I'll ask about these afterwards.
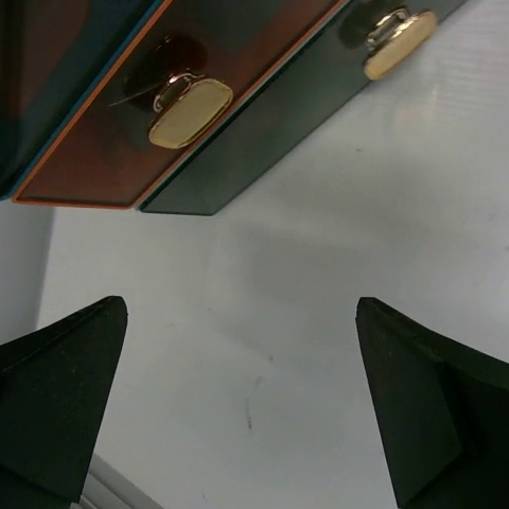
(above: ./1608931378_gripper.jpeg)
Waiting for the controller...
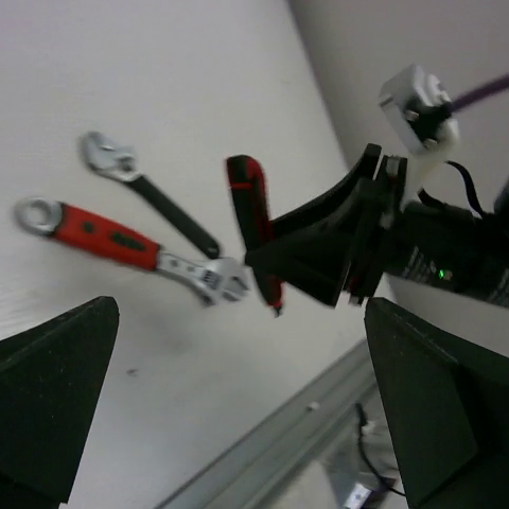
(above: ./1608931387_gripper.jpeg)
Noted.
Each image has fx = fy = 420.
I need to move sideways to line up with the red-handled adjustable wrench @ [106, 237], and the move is 13.2 cm to the left.
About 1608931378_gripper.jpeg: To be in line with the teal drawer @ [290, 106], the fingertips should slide 2.5 cm to the right.
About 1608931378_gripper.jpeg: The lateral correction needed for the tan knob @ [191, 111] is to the left.
